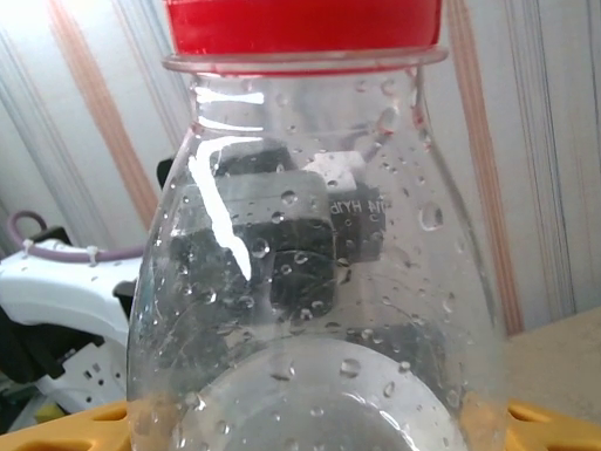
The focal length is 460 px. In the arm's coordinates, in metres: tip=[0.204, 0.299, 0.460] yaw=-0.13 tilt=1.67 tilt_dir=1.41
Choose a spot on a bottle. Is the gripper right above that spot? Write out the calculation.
Bottle: at (319, 321)
Where the gripper would land: (319, 414)
Error right in the image ≈ 0.009 m
Error up in the image ≈ -0.019 m, after correcting for the viewing angle (in raw pixels, the point is above the landing spot)
Image right, in the arm's axes = (cos(yaw), sin(yaw)) = (cos(-0.13), sin(-0.13)) = (0.992, -0.130)
Image up, in the arm's axes = (-sin(yaw), cos(yaw)) = (0.130, 0.992)
Move = error right · image right + error up · image up = 0.009 · (0.992, -0.130) + (-0.019) · (0.130, 0.992) = (0.006, -0.020) m
New position = tip + move = (0.204, 0.299) + (0.006, -0.020) = (0.210, 0.279) m
Length of the move = √(0.006² + (-0.020)²) = 0.021 m
Lined up (within 0.02 m)? 0.021 ≥ 0.02, so no
